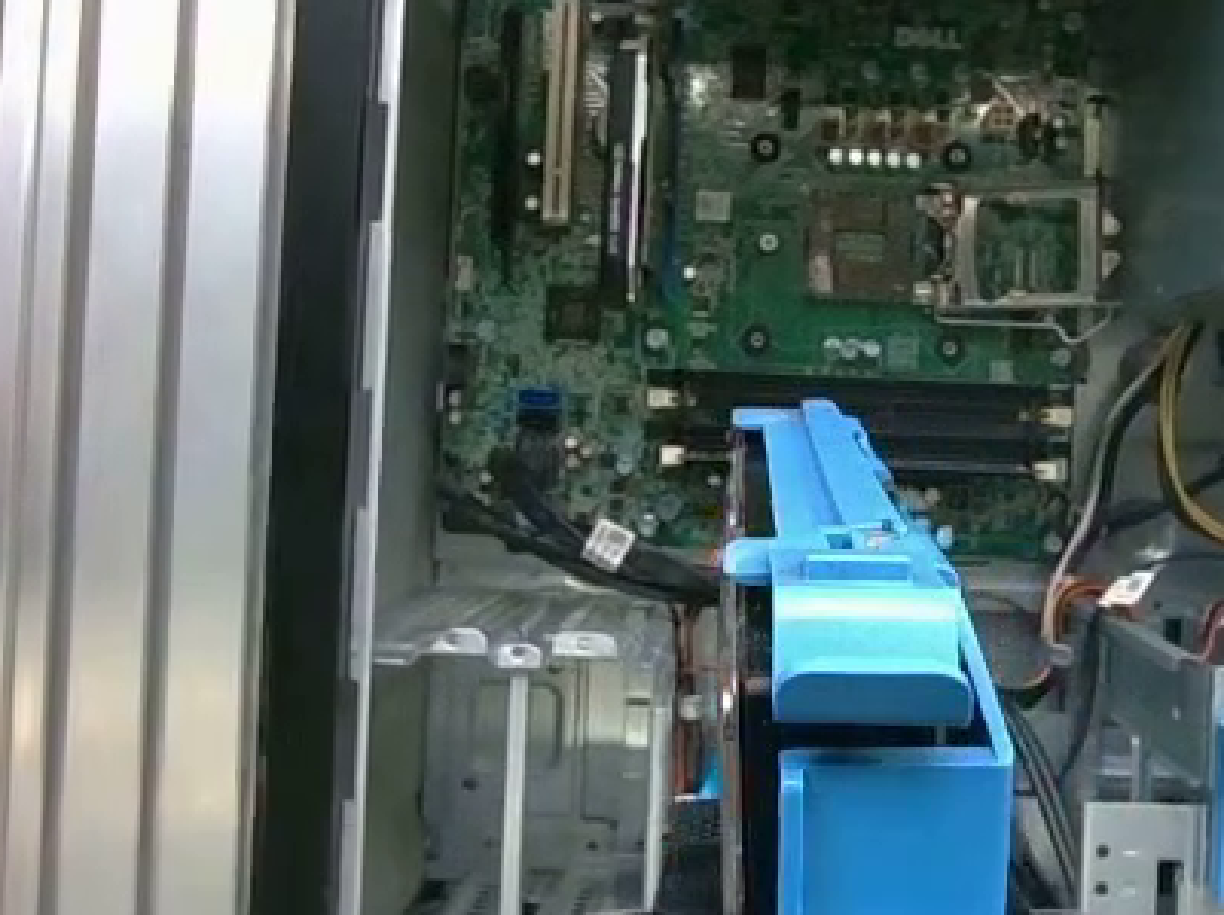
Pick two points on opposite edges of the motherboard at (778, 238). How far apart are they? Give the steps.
Physical size ~ 24.3 cm
Edges: (460, 221), (1100, 256)
Size in the image = sqrt((1100 - 460)**2 + (256 - 221)**2) = 641 px
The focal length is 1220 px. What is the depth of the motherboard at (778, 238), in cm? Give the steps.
Depth = focal length * physical size / size in the image = 1220 * 24.3 / 641 = 46.2 cm
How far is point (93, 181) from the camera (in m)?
0.49
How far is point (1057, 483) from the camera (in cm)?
46.9
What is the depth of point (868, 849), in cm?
10.8
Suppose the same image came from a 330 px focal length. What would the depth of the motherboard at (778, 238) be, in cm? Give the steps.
Depth = focal length * physical size / size in the image = 330 * 24.3 / 641 = 12.5 cm
